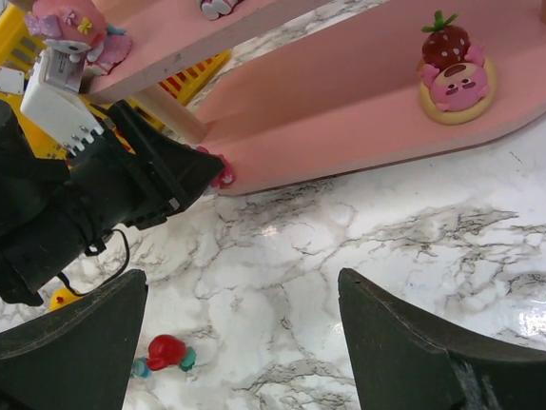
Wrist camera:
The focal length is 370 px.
> Plotting raw top-origin pixel (x, y) centers on a standard y-up chart, which point sits nearer the chart's top, the marble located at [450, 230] or the strawberry figurine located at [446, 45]?
Options: the strawberry figurine | the marble
the marble
> With respect to the marble, does a rightward slide of the gripper in the camera image move it toward it or away from it?
Options: toward it | away from it
toward it
> After mirroring the image left-to-right, which would appear higher, the strawberry figurine or the marble?
Options: the strawberry figurine | the marble
the strawberry figurine
> Which side, right or left, should the arm veer to deliberately nudge the strawberry figurine?
Options: right | left
right
